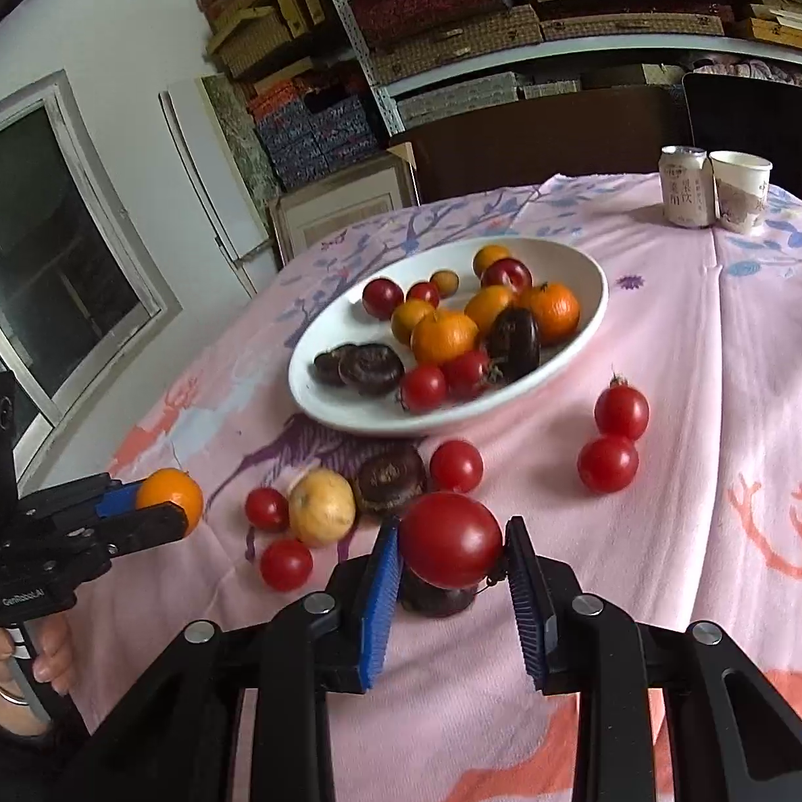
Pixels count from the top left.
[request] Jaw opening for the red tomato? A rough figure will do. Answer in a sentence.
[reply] The estimated width of the red tomato is 30 mm.
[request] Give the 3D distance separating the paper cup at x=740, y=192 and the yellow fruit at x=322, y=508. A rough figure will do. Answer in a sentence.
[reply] The vector from the paper cup to the yellow fruit has a length of 477 mm.
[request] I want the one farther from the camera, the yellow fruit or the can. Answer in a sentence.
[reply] Looking at the yellow fruit and the can, the one further back is the can.
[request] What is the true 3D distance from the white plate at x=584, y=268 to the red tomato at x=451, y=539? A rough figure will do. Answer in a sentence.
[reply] Between the white plate and the red tomato, the distance is 262 mm.
